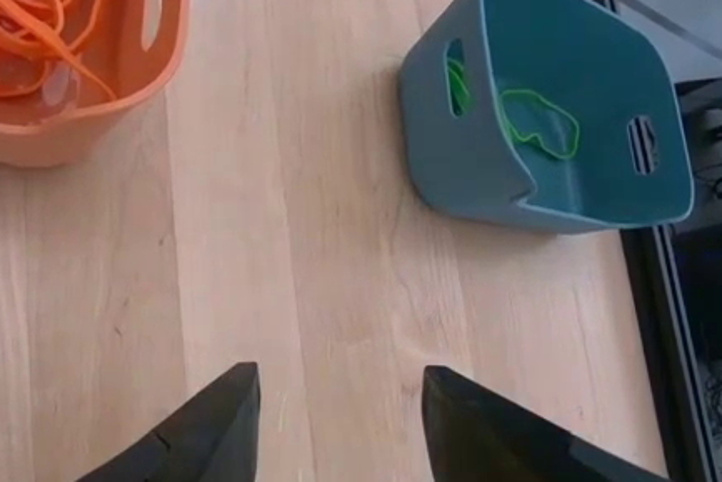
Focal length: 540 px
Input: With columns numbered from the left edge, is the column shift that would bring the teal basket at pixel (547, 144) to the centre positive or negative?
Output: negative
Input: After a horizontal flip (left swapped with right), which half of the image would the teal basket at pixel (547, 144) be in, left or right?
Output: left
